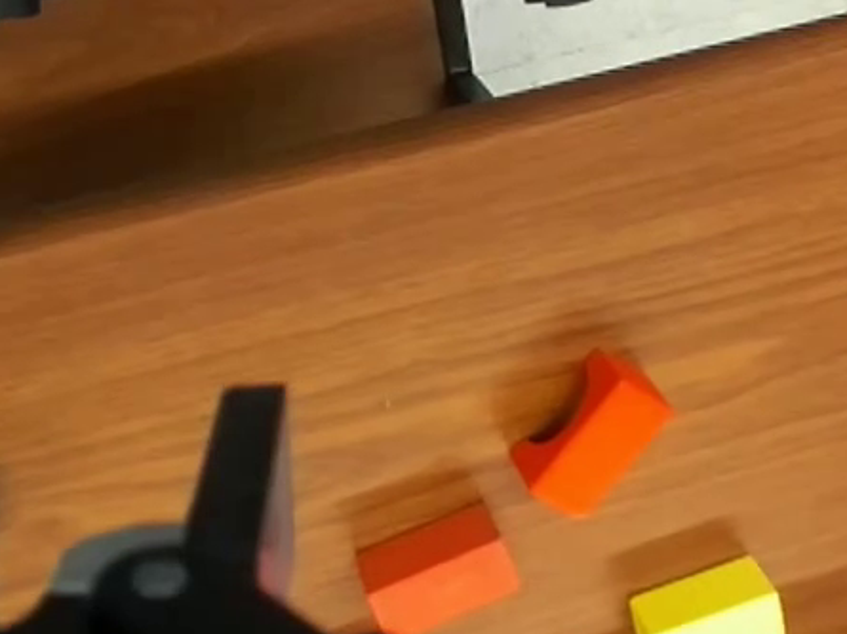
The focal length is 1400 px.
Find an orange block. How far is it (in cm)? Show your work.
Position in the image: (433, 572)
Opposite edges: (370, 600), (504, 547)
Apparent size = √((504 - 370)² + (600 - 547)²) = 144 px
Real size ≈ 6.0 cm
Distance = focal length × real size / apparent size = 1400 × 6.0 / 144 = 58.3 cm
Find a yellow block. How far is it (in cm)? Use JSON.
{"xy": [712, 614], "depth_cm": 62.4}
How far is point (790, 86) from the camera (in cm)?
54.4
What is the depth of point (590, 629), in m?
0.633
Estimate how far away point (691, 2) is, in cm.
135.2
